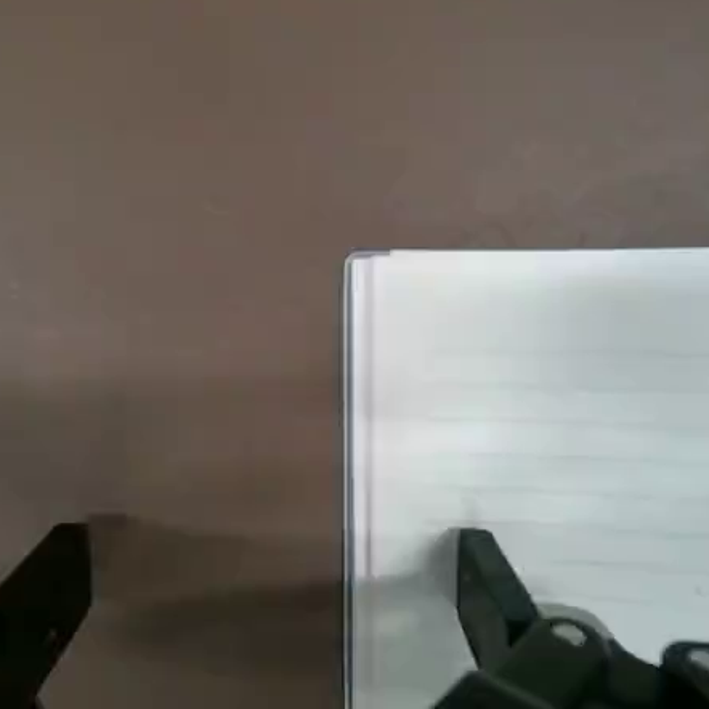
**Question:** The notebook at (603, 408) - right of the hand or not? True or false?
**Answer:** True.

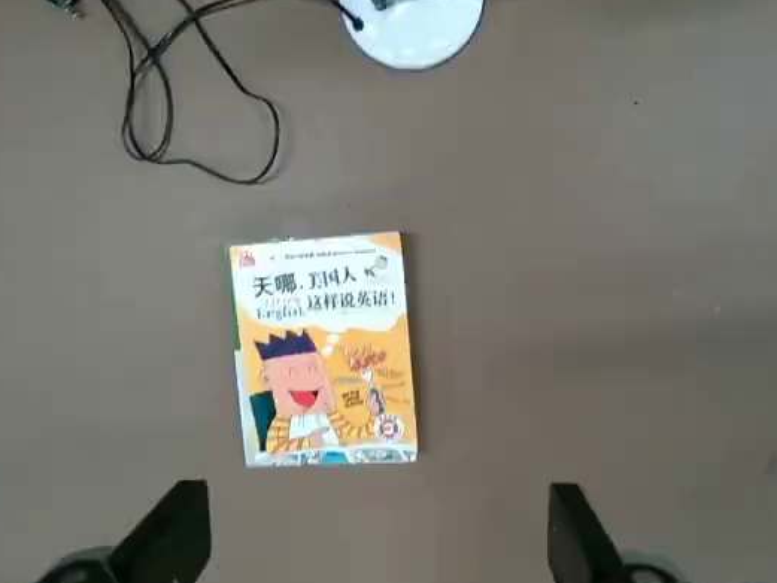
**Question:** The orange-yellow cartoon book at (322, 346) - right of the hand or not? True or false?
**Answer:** False.

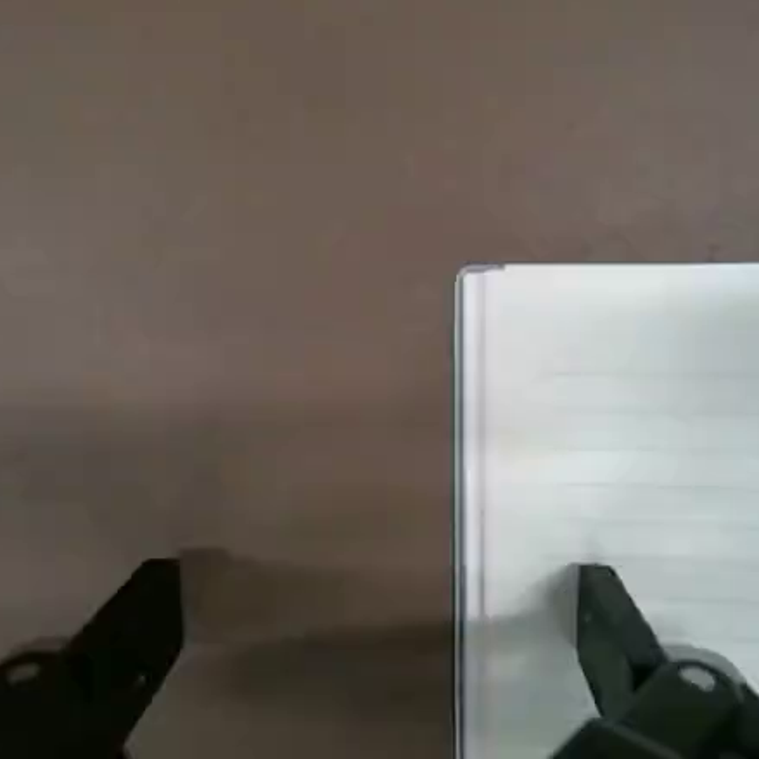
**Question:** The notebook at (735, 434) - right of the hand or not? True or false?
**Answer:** True.

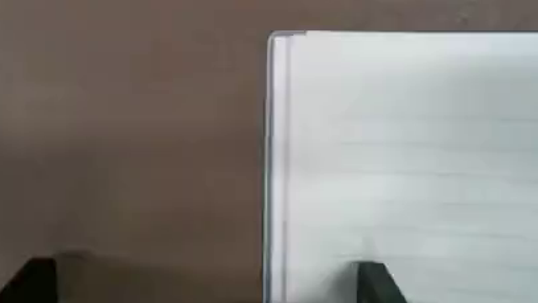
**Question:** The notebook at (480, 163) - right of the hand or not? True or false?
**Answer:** True.

